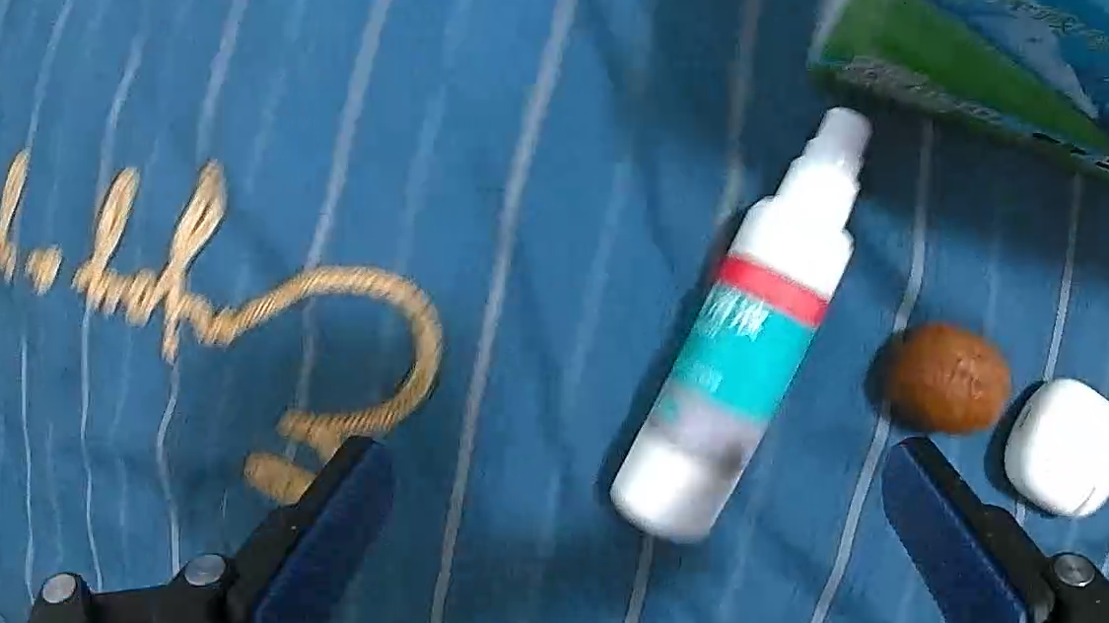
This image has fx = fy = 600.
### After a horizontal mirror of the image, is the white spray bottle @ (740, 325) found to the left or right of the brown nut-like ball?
right

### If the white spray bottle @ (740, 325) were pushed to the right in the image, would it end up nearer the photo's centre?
no

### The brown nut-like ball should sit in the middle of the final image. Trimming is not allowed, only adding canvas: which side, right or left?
right

